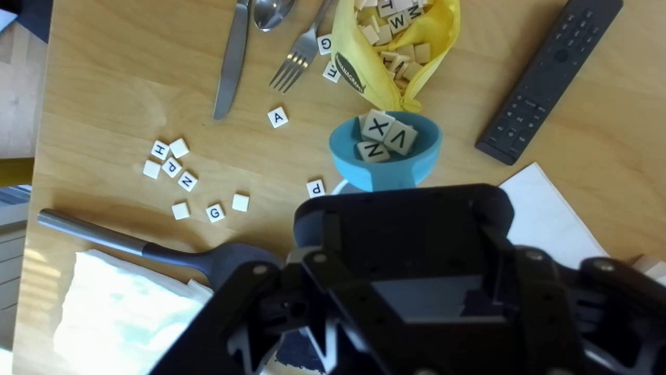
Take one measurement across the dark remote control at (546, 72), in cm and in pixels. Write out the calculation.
Real size: about 4.4 cm
Edges: (530, 61), (567, 86)
Size in pixels = sqrt((567 - 530)^2 + (86 - 61)^2) = 45 px
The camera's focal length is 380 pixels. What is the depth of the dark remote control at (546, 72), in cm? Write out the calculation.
Distance from the camera = focal length * real size / size in pixels = 380 * 4.4 / 45 = 37.2 cm
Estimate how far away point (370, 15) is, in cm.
41.1
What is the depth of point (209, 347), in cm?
8.6
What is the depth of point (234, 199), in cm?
46.7
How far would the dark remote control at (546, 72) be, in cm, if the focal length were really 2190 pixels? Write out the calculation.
Distance from the camera = focal length * real size / size in pixels = 2190 * 4.4 / 45 = 214.1 cm
